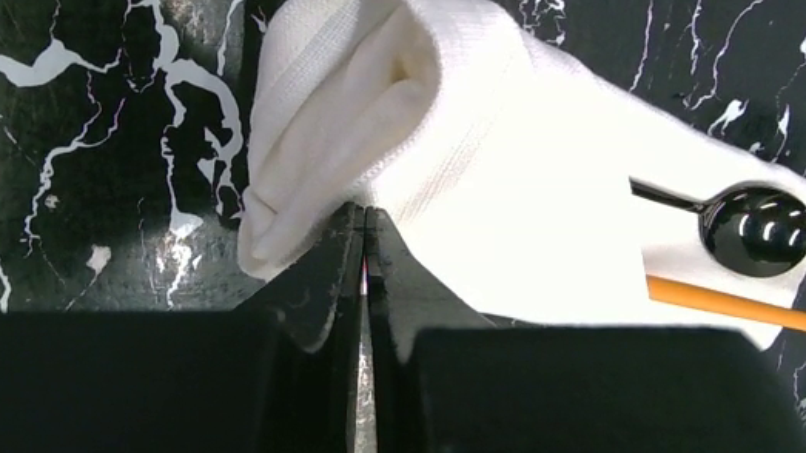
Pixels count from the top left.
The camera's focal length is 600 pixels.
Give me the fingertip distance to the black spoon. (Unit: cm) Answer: ~17.5 cm
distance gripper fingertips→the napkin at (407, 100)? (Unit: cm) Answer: ~4.0 cm
